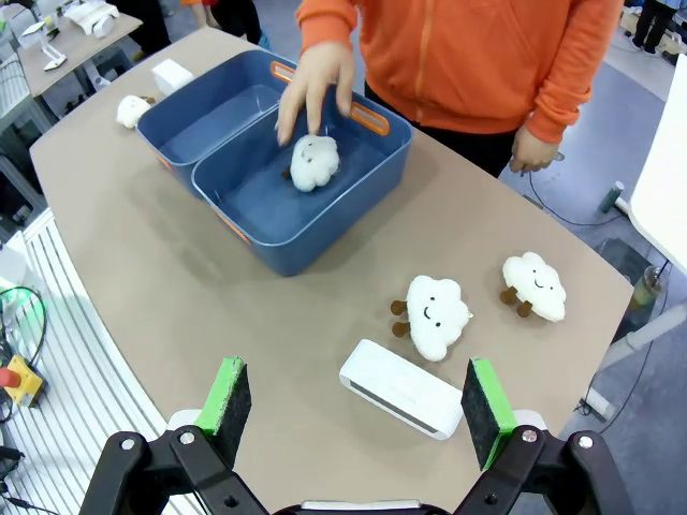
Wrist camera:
**Question:** How far is the spot at column 622, row 343 from me, looking through this camera? Roughly is fine.
**Answer:** Around 92cm.

**Question:** Estimate the camera's range to the spot at column 214, row 118. Roughly is fine.
**Answer:** Around 69cm.

**Question:** Is the spot at column 137, row 21 in excess of 300cm from the lens?
**Answer:** No.

